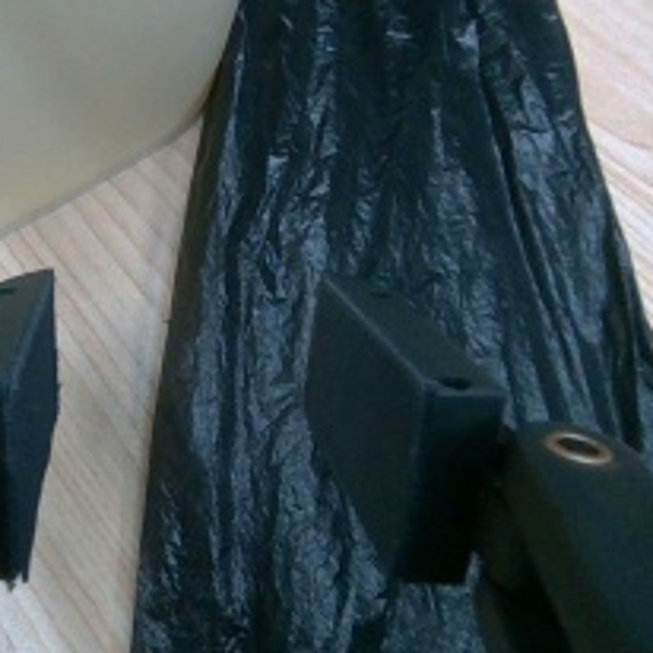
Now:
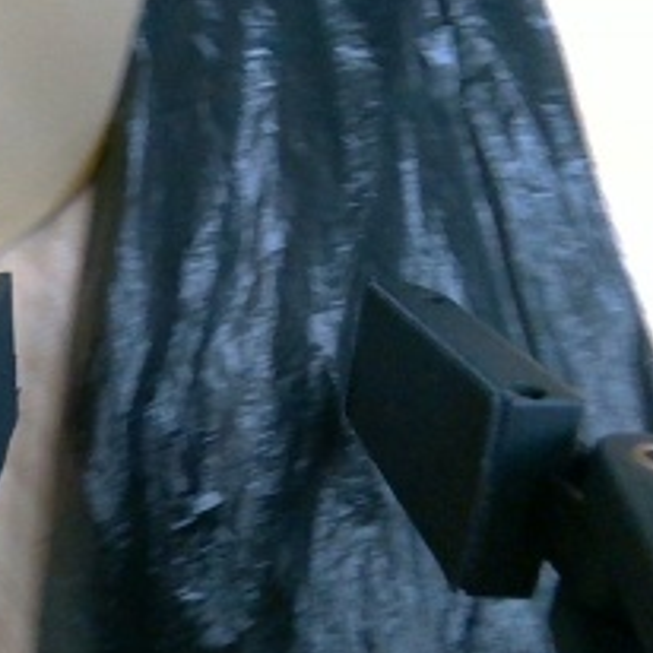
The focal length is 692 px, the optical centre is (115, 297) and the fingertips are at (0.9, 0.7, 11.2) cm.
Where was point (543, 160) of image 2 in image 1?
[543, 111]
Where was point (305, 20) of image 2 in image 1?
[362, 10]
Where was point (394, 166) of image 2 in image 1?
[426, 111]
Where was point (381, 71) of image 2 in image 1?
[420, 48]
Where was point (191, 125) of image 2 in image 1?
[275, 71]
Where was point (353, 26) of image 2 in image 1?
[397, 17]
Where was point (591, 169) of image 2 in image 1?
[579, 116]
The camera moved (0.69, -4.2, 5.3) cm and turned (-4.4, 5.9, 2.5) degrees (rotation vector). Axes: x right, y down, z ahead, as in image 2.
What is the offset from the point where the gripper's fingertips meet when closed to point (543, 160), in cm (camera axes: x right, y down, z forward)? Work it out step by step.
Match in image 1: (543, 111)
Lens distortion: small
Corrected for the turn = (543, 111) rotated by (4.4, -5.9, -2.5) degrees = (450, 48)
Shift in y = 48 - 160 = -112 px
Pixels from centre = 48 - 297 = -249 px
Depth = (focal length * move down - pixels from centre * move ahead) / shift = (692 * (-4.2) - (-249) * 5.3) / (-112) = (-2906.4 - (-1319.7)) / (-112) = -1586.7 / (-112) = 14.2 cm
Right of the camera = (x - centre x) * depth / focal length = (543 - 115) * 14.2 / 692 = 8.8 cm
Down from the camera = (y - centre y) * depth / focal length = (160 - 297) * 14.2 / 692 = -2.8 cm
From the fingertips = (right, down, depth) - fingertips = (8.8, -2.8, 14.2) - (0.9, 0.7, 11.2) = (7.9, -3.5, 3.0) cm
Would closing now pinch that exact spot? no
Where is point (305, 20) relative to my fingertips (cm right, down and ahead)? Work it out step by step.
Match in image 1: (362, 10)
Lens distortion: small
Corrected for the turn = (362, 10) rotated by (4.4, -5.9, -2.5) degrees = (278, -54)
Shift in y = -54 - 20 = -74 px
Pixels from centre = -54 - 297 = -351 px
Depth = (focal length * move down - pixels from centre * move ahead) / shift = (692 * (-4.2) - (-351) * 5.3) / (-74) = (-2906.4 - (-1860.3)) / (-74) = -1046.1 / (-74) = 14.1 cm
Right of the camera = (x - centre x) * depth / focal length = (305 - 115) * 14.1 / 692 = 3.9 cm
Down from the camera = (y - centre y) * depth / focal length = (20 - 297) * 14.1 / 692 = -5.6 cm
From the fingertips = (right, down, depth) - fingertips = (3.9, -5.6, 14.1) - (0.9, 0.7, 11.2) = (3.0, -6.3, 2.9) cm
Would closing now pinch that exact spot? no
